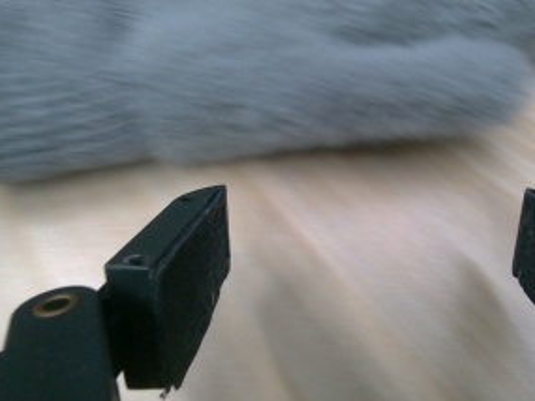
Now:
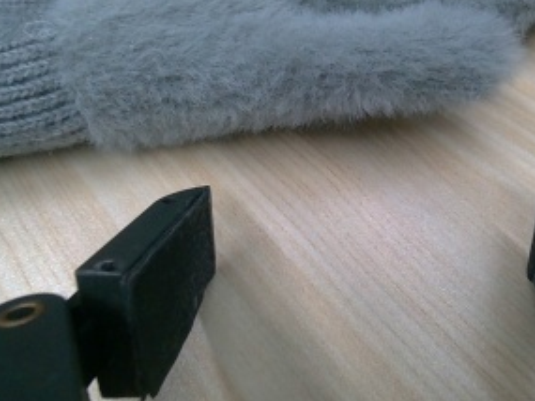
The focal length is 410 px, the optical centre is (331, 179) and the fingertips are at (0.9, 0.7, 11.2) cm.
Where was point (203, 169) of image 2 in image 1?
[251, 183]
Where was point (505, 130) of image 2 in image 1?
[524, 150]
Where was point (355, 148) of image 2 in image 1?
[385, 166]
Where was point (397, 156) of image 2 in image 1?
[423, 173]
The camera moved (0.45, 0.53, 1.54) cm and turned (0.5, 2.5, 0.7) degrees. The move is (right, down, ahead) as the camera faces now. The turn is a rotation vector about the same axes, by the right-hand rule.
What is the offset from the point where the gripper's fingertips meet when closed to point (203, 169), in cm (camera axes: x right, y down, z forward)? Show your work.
In image 1: (251, 183)
Lens distortion: small
With the camera's turn undone = (251, 183) rotated by (-0.5, -2.5, -0.7) degrees = (232, 188)
Disparity in x = 232 − 203 = 29 px
Pixels from centre = 232 − 331 = -99 px
Depth = (focal length × move right − pixels from centre × move ahead) ÷ disparity = (410 × 0.45 − (-99) × 1.54) ÷ 29 = (184.5 − (-152.46)) ÷ 29 = 336.96 ÷ 29 = 11.6 cm
Right of the camera = (x − centre x) × depth ÷ focal length = (203 − 331) × 11.6 ÷ 410 = -3.6 cm
Down from the camera = (y − centre y) × depth ÷ focal length = (169 − 179) × 11.6 ÷ 410 = -0.3 cm
Offset = (right, down, depth) − fingertips = (-3.6, -0.3, 11.6) − (0.9, 0.7, 11.2) = (-4.5, -1.0, 0.4) cm
Would closing now pinch that exact spot? maybe
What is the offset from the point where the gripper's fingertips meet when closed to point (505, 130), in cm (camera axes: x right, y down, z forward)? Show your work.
In image 1: (524, 150)
Lens distortion: small
With the camera's turn undone = (524, 150) rotated by (-0.5, -2.5, -0.7) degrees = (502, 152)
Disparity in y = 152 − 130 = 22 px
Pixels from centre = 152 − 179 = -27 px
Depth = (focal length × move down − pixels from centre × move ahead) ÷ disparity = (410 × 0.53 − (-27) × 1.54) ÷ 22 = (217.3 − (-41.58)) ÷ 22 = 258.88 ÷ 22 = 11.8 cm
Right of the camera = (x − centre x) × depth ÷ focal length = (505 − 331) × 11.8 ÷ 410 = 5.0 cm
Down from the camera = (y − centre y) × depth ÷ focal length = (130 − 179) × 11.8 ÷ 410 = -1.4 cm
Offset = (right, down, depth) − fingertips = (5.0, -1.4, 11.8) − (0.9, 0.7, 11.2) = (4.1, -2.1, 0.6) cm
Would closing now pinch that exact spot? no
